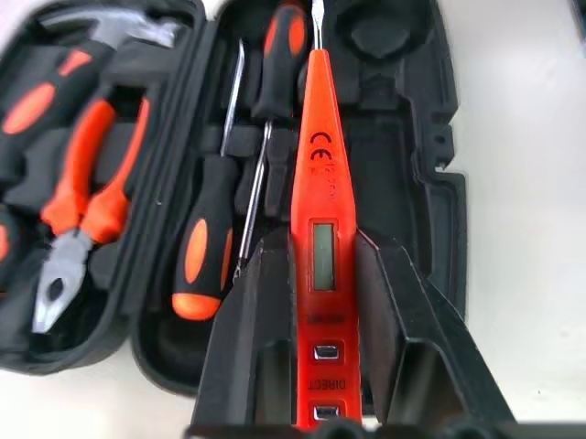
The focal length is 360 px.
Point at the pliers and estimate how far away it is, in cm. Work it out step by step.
Position in the image: (82, 223)
Endpoints: (48, 203), (126, 220)
Span in the image = √((126 − 48)² + (220 − 203)²) = 80 px
Real span ≈ 4.3 cm
Distance = focal length × real span ÷ span in the image = 360 × 4.3 ÷ 80 = 19.4 cm
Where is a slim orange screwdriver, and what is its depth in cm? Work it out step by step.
Position in the image: (322, 208)
Endpoints: (291, 215), (355, 213)
Span in the image = √((355 − 291)² + (215 − 213)²) = 64 px
Real span ≈ 1.6 cm
Distance = focal length × real span ÷ span in the image = 360 × 1.6 ÷ 64 = 9.0 cm
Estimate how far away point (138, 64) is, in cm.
22.9
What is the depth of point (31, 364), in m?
0.152
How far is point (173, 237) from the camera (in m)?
0.176
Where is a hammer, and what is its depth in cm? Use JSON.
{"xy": [49, 105], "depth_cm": 21.6}
